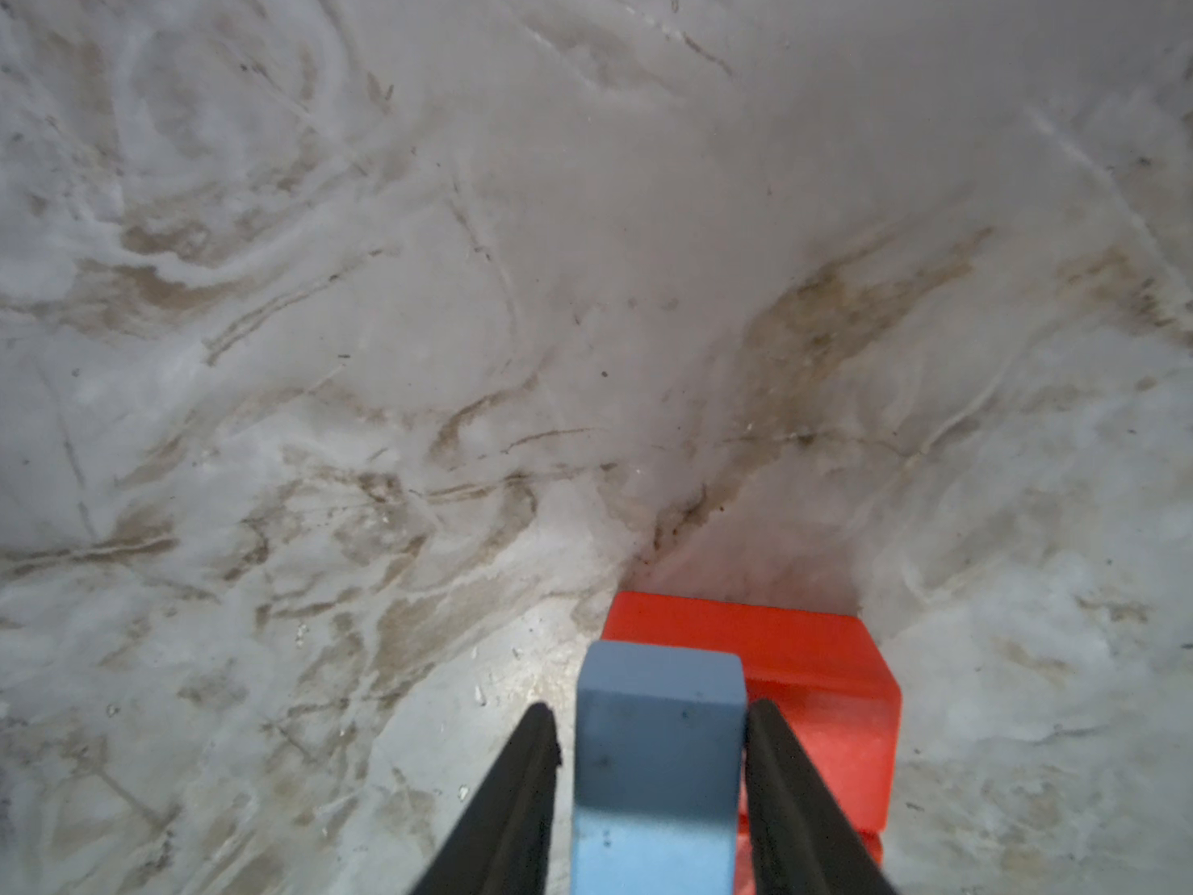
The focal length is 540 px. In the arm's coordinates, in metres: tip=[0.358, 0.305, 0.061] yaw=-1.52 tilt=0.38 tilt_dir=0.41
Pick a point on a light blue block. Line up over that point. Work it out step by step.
Light blue block: at (660, 699)
Spot straight below the gripper: (647, 731)
Offset right in the picture ≈ 0.002 m
Offset up in the picture ≈ 0.008 m
Picture right, in the arm's axes = (cos(yaw), sin(yaw)) = (cos(-1.52), sin(-1.52)) = (0.051, -0.999)
Picture up, in the arm's axes = (-sin(yaw), cos(yaw)) = (0.999, 0.051)
Move = offset right × picture right + offset up × picture up = 0.002 × (0.051, -0.999) + 0.008 × (0.999, 0.051) = (0.008, -0.002) m
Target = tip + move = (0.358, 0.305) + (0.008, -0.002) = (0.366, 0.303) m
Distance to move = √(0.008² + (-0.002)²) = 0.008 m
Lined up before moving (within 0.02 m)? 0.008 < 0.02, so yes
